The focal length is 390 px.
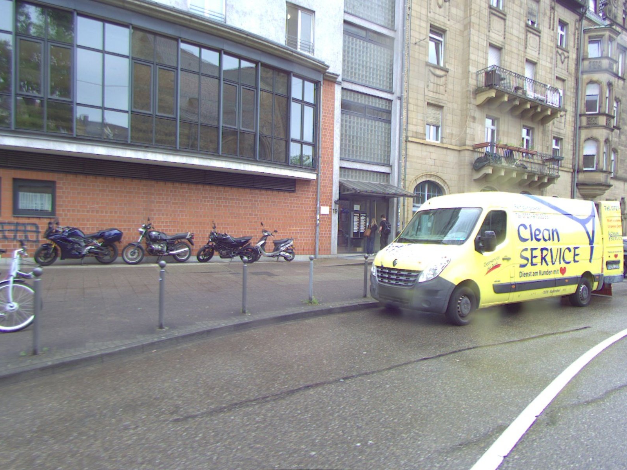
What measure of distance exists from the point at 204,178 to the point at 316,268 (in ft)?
16.6

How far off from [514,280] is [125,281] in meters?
7.95

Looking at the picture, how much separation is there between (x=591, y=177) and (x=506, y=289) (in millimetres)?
24069

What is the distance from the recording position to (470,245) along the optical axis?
271 inches

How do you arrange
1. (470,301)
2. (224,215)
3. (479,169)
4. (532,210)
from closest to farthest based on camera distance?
(470,301)
(532,210)
(224,215)
(479,169)

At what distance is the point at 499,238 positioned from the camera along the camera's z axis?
7389 millimetres

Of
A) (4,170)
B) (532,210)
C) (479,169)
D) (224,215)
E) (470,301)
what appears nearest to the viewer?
(470,301)

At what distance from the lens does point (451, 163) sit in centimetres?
1984

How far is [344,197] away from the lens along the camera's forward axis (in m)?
18.8

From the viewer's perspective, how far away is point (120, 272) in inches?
372

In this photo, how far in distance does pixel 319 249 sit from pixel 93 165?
27.9ft

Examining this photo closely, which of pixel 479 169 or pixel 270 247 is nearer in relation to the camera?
pixel 270 247

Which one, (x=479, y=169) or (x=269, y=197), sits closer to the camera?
(x=269, y=197)

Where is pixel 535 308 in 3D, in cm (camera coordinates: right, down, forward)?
(458, 146, 796)

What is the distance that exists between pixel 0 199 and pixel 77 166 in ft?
6.77

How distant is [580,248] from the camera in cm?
901

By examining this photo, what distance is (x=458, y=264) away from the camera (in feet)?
22.1

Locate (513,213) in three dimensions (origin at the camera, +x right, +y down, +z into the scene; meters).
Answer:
(3.99, -0.41, 7.71)

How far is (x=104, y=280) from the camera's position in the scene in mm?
8206

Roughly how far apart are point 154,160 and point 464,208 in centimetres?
958

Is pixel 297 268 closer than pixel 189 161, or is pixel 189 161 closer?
pixel 297 268

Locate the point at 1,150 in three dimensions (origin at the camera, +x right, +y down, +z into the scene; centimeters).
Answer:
(-851, -223, 1052)

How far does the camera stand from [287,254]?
1416cm
